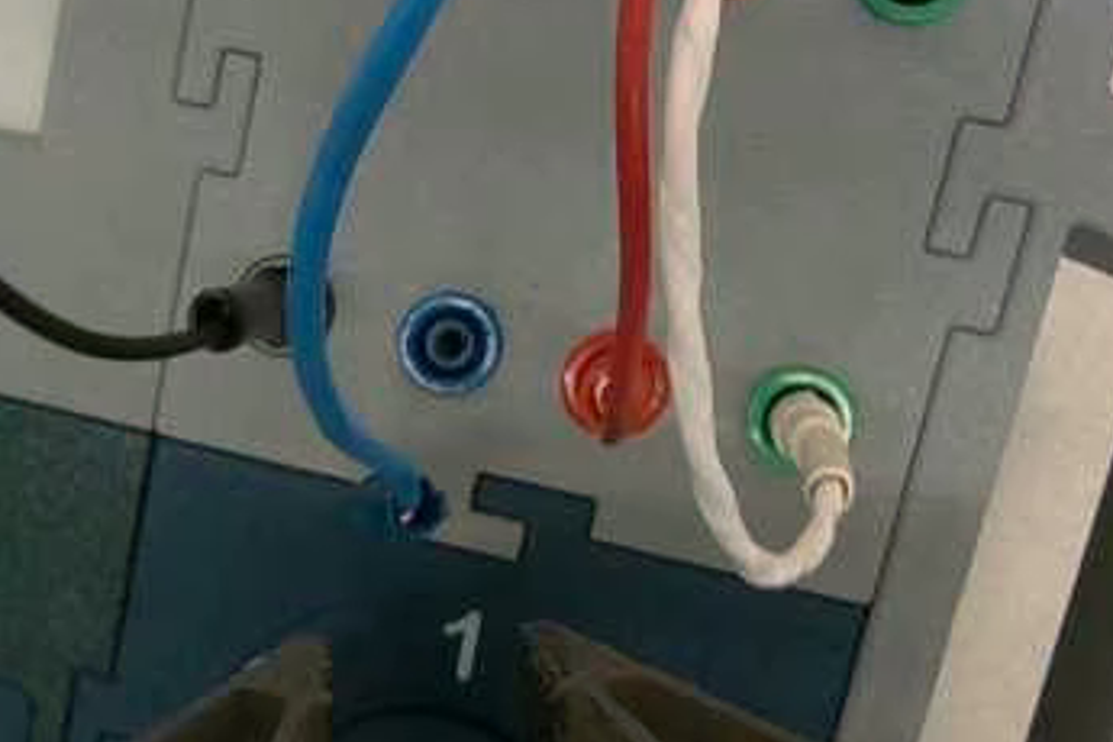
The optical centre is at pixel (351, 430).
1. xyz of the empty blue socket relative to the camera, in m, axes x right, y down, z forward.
(0.013, -0.013, 0.182)
